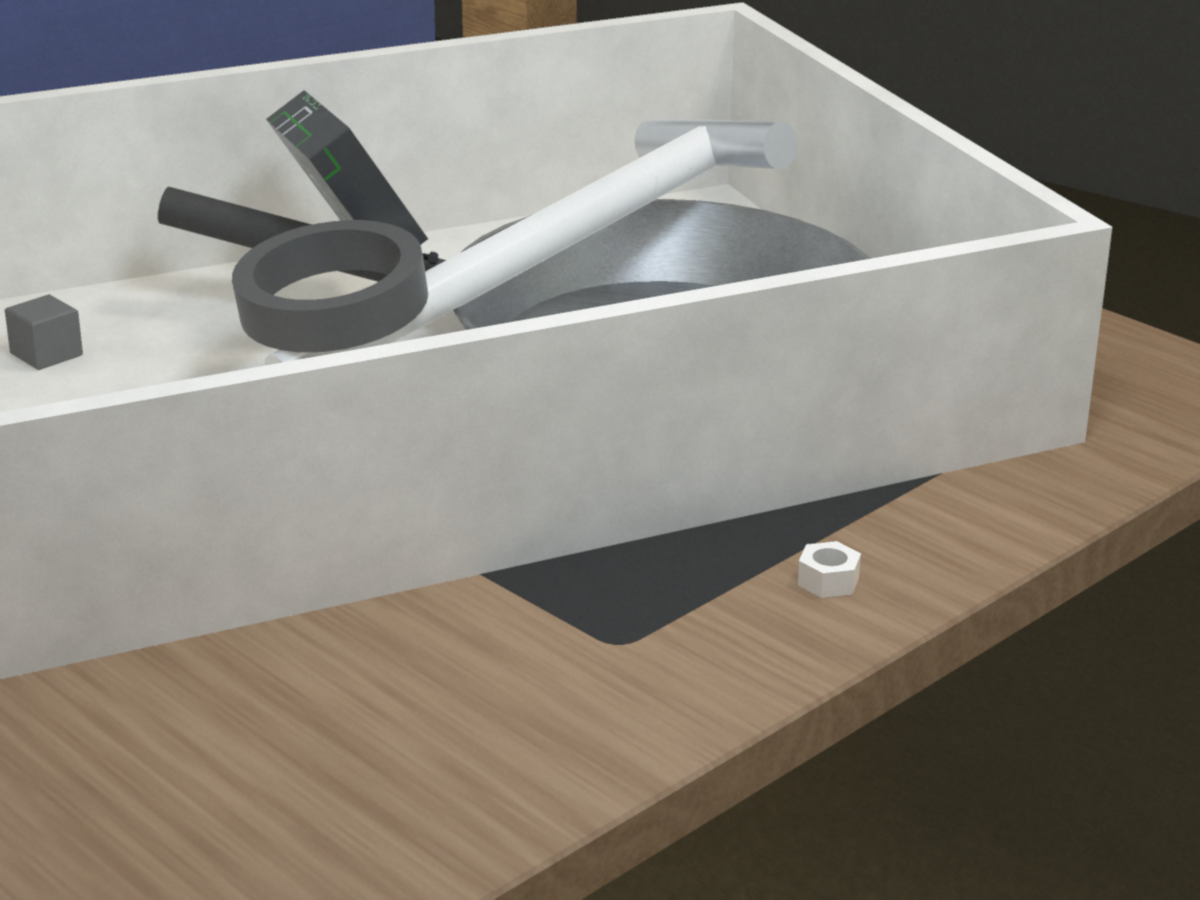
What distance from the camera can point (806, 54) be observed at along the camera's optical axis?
1.338 meters

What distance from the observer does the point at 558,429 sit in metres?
1.024

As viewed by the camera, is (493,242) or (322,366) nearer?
(322,366)

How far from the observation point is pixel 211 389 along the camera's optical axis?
94.3cm

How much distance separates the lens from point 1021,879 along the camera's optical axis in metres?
2.103

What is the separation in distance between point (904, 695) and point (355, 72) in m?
0.544

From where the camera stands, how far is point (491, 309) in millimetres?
1256

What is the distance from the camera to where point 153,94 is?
1.283 metres

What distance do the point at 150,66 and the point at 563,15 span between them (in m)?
2.611

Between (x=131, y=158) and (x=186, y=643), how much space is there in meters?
0.407

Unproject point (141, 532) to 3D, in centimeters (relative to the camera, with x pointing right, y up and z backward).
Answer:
(-19.6, -3.5, -96.0)

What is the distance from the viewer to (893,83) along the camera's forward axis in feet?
12.356

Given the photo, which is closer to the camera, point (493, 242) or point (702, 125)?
point (493, 242)

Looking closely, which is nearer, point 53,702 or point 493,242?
point 53,702

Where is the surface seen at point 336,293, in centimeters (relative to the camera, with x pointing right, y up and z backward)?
(-15.4, 9.1, -131.1)

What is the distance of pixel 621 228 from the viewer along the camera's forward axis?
132.0cm

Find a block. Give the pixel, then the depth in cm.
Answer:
(43, 331), 121.1 cm

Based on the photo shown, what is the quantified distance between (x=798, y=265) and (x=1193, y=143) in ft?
7.805
